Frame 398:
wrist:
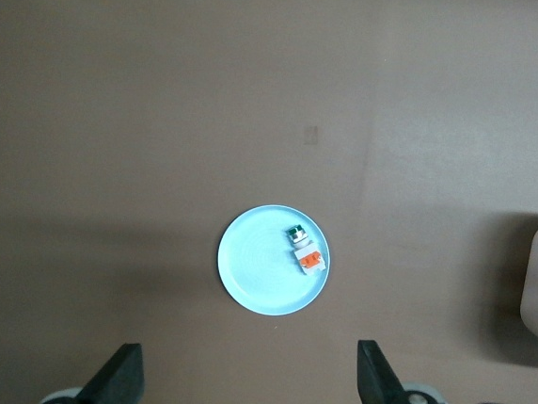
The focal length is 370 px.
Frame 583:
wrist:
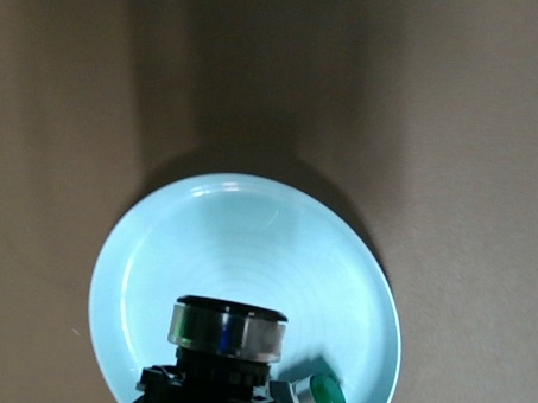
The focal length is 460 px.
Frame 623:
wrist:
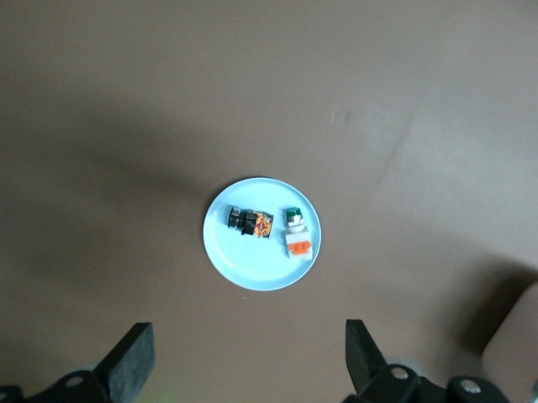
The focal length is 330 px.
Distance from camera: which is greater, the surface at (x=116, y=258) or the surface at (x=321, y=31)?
surface at (x=116, y=258)

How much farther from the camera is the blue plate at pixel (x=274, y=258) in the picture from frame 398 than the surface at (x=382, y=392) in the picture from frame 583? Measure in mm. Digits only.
368

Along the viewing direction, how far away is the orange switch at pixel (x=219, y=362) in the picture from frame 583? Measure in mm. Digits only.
134

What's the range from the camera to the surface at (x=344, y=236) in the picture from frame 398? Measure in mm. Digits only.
604

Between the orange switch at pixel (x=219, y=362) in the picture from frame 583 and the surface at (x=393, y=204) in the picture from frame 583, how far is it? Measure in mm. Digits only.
141

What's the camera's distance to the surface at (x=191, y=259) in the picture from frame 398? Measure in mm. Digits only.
622

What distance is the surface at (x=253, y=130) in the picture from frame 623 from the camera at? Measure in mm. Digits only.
490

